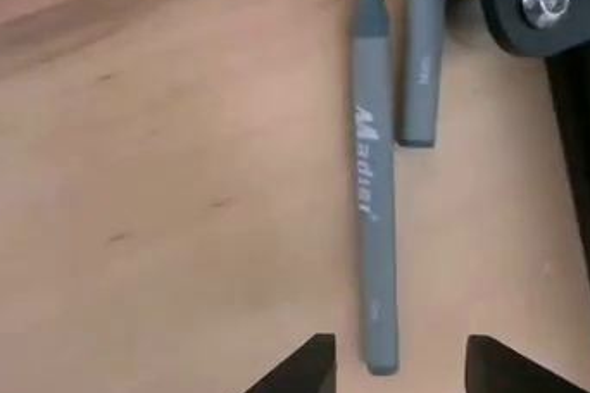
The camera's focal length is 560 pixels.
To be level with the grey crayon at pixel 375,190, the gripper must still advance 0.6in.
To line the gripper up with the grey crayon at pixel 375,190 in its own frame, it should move 0.2in left and 1.1in up.
